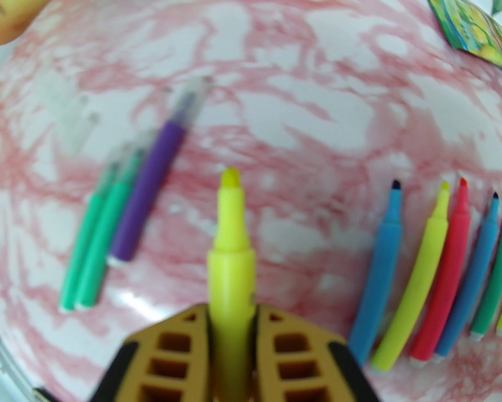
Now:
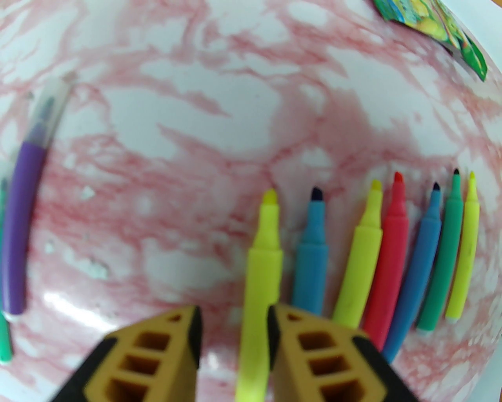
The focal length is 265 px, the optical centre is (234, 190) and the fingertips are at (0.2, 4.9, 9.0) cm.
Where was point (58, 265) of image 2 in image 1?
[180, 222]
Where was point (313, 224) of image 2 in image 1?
[391, 207]
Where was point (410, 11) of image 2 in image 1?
[472, 39]
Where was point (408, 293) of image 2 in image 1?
[466, 289]
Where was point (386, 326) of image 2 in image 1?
[444, 315]
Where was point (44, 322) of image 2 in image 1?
[148, 272]
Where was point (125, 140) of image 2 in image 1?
[255, 132]
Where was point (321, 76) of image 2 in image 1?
[404, 97]
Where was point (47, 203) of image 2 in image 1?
[180, 172]
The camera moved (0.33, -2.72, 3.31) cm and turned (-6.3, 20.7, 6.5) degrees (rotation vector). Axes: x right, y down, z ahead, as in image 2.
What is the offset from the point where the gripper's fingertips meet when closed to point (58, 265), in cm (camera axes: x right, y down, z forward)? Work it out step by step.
Match in image 1: (180, 222)
Lens distortion: too large to triangulate
Depth by eye ≈ 10.3 cm
Right of the camera ≈ -8.8 cm
Down from the camera ≈ 3.7 cm
From the fingertips = (right, down, depth) - fingertips = (-8.8, 3.7, 10.3) - (0.2, 4.9, 9.0) = (-9.0, -1.2, 1.3) cm
If I closed now, would that point be between the fingertips? no
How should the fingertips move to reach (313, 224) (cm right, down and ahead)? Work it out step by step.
Match in image 1: (391, 207)
Lens distortion: small
Without the rotation = (391, 207) rotated by (6.3, -20.7, -6.5) degrees = (280, 167)
Shift in y = 167 - 224 = -57 px
Pixels from centre = 167 - 190 = -23 px
Depth = (focal length · move down - pixels from centre · move ahead) / shift = (265 · (-2.72) - (-23) · 3.31) / (-57) = (-720.8 - (-76.13)) / (-57) = -644.67 / (-57) = 11.3 cm
Right of the camera = (x - centre x) · depth / focal length = (313 - 234) · 11.3 / 265 = 3.4 cm
Down from the camera = (y - centre y) · depth / focal length = (224 - 190) · 11.3 / 265 = 1.4 cm
From the fingertips = (right, down, depth) - fingertips = (3.4, 1.4, 11.3) - (0.2, 4.9, 9.0) = (3.2, -3.5, 2.3) cm
If I closed now, would that point be between the fingertips? no
